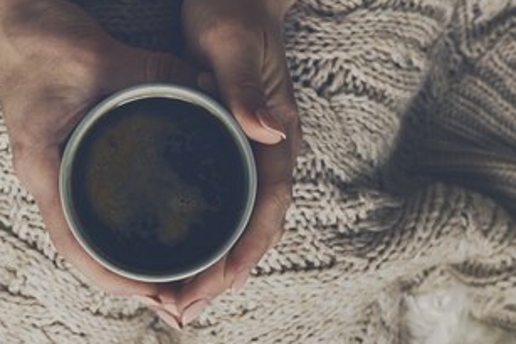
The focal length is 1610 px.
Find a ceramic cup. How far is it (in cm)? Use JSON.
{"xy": [157, 182], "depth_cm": 69.1}
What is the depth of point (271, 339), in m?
0.854
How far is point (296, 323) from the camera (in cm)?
85.1
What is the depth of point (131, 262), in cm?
68.2
